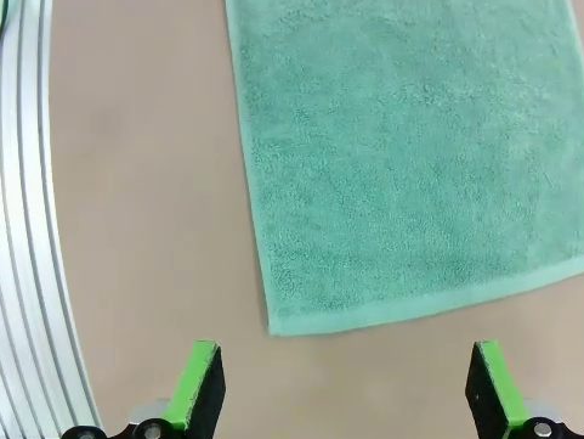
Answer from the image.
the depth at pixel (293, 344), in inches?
13.0 in

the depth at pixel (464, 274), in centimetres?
34.1 cm

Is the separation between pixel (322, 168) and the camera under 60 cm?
yes

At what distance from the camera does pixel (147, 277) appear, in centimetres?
32.1 cm

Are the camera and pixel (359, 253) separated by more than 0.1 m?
yes

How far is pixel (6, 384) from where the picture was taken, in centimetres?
44.1 cm

